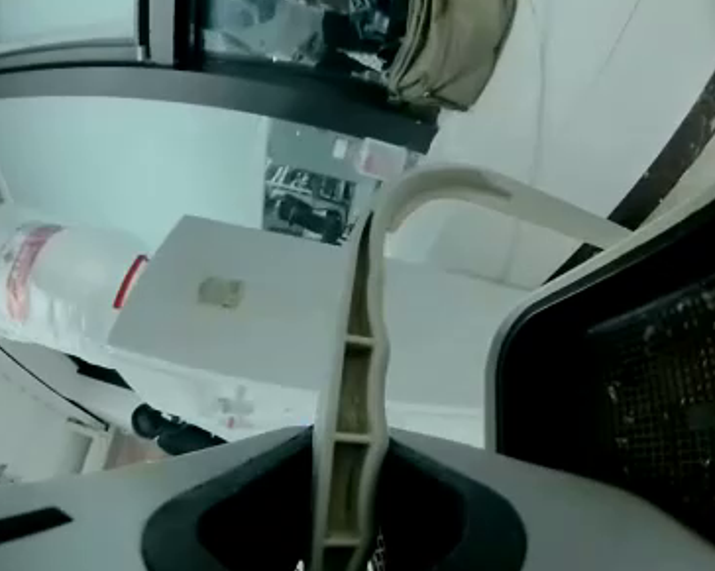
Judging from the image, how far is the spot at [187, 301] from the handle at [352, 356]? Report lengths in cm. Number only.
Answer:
36.4
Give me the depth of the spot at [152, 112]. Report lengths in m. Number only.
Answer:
0.627
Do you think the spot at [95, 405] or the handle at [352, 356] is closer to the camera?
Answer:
handle at [352, 356]
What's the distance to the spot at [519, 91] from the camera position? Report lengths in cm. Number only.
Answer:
35.3
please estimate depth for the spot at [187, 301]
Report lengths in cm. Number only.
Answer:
37.5
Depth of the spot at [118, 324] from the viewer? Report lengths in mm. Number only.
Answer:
322
